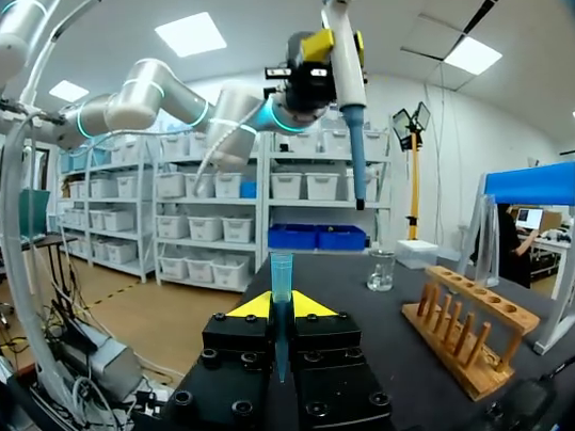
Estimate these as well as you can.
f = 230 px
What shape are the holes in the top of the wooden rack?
Round
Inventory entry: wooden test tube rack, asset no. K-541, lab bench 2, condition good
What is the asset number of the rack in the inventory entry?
The asset number is K-541.
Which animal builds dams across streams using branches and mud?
Beavers build dams across streams using branches and mud.
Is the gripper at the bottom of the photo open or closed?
The gripper is closed around a thin blue object.
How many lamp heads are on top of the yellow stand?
There are two lamp heads on the stand.
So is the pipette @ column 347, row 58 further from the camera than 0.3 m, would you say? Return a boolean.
false
